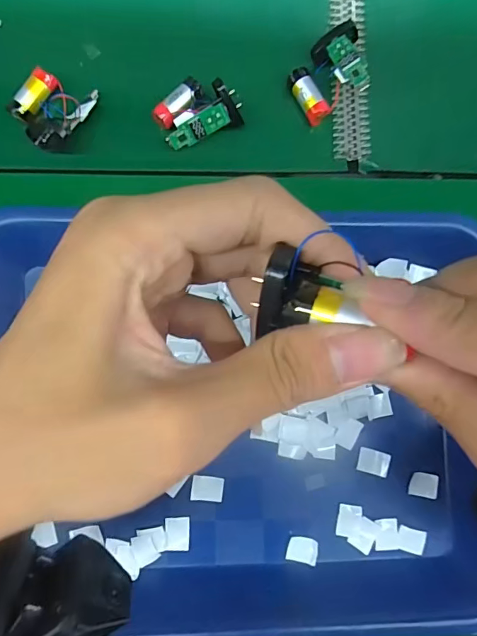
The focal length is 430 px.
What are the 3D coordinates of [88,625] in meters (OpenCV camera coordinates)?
(-0.049, 0.101, 0.143)

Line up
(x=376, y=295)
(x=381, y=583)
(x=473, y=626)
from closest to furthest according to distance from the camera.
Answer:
(x=376, y=295), (x=473, y=626), (x=381, y=583)

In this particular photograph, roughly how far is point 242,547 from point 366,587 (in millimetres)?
91

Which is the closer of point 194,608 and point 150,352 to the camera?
point 150,352

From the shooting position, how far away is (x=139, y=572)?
0.272m

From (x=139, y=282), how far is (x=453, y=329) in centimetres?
7.5

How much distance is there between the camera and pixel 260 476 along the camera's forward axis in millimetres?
283

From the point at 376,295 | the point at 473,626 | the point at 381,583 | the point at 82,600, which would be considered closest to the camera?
the point at 376,295

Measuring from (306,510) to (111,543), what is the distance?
0.126m

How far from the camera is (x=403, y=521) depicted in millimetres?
287

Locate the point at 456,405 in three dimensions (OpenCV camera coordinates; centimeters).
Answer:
(6.0, 2.4, 12.1)

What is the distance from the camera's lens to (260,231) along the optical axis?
0.393ft

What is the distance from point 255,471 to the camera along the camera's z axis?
0.282 metres

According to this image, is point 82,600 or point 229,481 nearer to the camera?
point 82,600

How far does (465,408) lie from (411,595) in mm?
224

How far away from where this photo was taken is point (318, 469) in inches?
11.23

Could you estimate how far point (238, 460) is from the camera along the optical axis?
28.1 centimetres

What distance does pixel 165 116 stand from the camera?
289 mm

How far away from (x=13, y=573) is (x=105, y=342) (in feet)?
0.339

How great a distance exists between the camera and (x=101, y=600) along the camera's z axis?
15.1cm

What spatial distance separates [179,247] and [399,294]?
56mm

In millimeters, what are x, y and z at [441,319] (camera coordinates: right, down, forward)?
(46, 0, 98)
